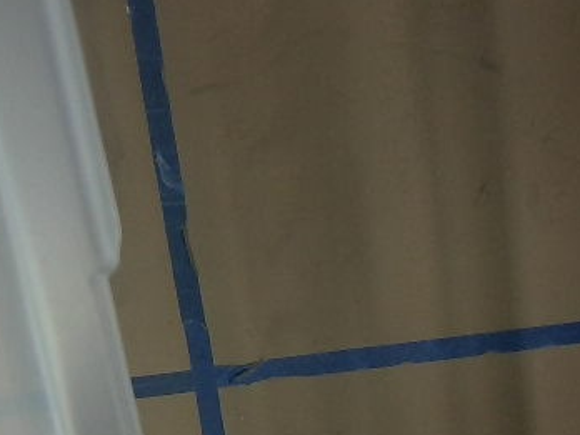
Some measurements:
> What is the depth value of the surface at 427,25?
The depth is 31 cm.
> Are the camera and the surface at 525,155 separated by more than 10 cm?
Yep
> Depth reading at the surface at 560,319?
Around 33 cm.
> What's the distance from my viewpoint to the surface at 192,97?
Looks like 31 cm.
